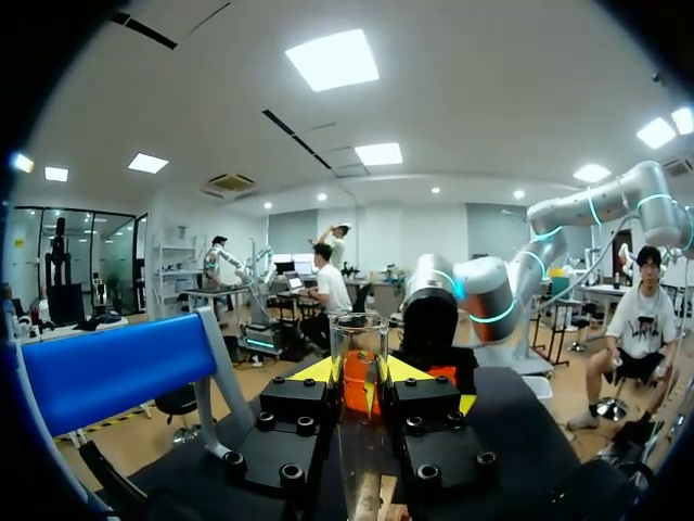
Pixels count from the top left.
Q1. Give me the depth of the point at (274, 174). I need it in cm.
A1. It's 347.1 centimetres away.

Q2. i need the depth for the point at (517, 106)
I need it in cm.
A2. 143.6 centimetres, roughly.

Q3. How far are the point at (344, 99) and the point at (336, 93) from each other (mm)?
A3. approx 113 millimetres

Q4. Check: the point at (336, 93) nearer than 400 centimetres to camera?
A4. yes

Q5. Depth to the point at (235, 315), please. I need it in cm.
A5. About 430.3 centimetres.

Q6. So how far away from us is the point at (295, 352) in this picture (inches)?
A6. I'd say 100.0 inches.

